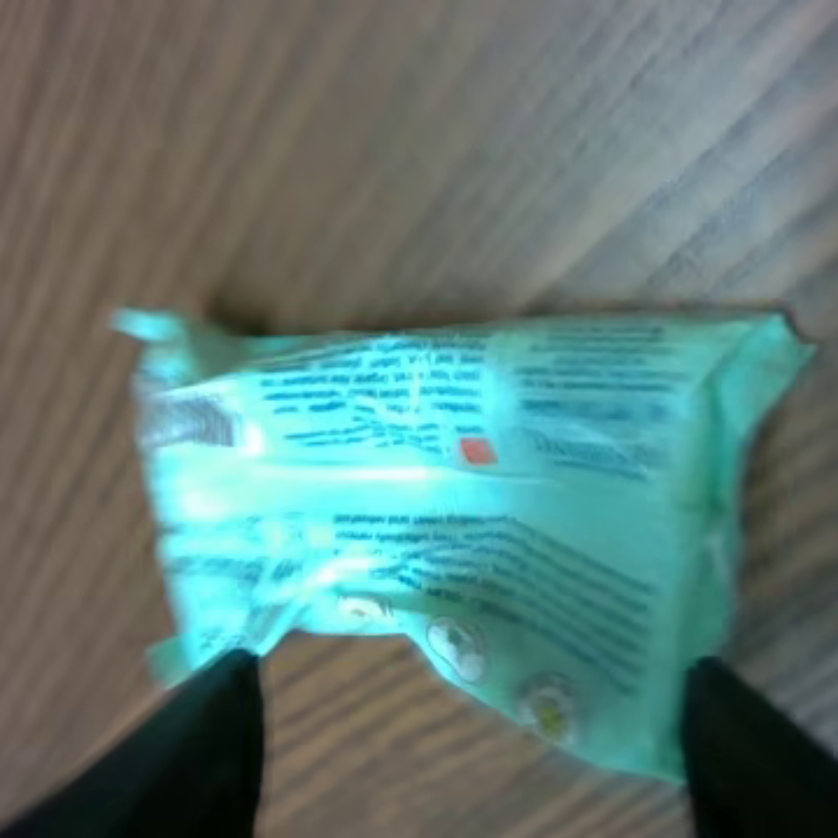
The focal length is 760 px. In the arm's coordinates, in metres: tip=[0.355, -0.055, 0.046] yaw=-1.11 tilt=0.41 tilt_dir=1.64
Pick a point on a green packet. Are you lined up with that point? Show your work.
Green packet: at (455, 487)
Where the gripper would land: (562, 585)
Offset right in the picture ≈ -0.019 m
Offset up in the picture ≈ 0.014 m
Picture right, in the arm's axes = (cos(yaw), sin(yaw)) = (cos(-1.11), sin(-1.11)) = (0.445, -0.896)
Picture up, in the arm's axes = (-sin(yaw), cos(yaw)) = (0.896, 0.445)
Move = offset right * picture right + offset up * picture up = -0.019 * (0.445, -0.896) + 0.014 * (0.896, 0.445) = (0.004, 0.023) m
Target = tip + move = (0.355, -0.055) + (0.004, 0.023) = (0.359, -0.032) m
Length of the move = sqrt(0.004^2 + 0.023^2) = 0.023 m
Lined up (within 0.02 m)? 0.023 >= 0.02, so no
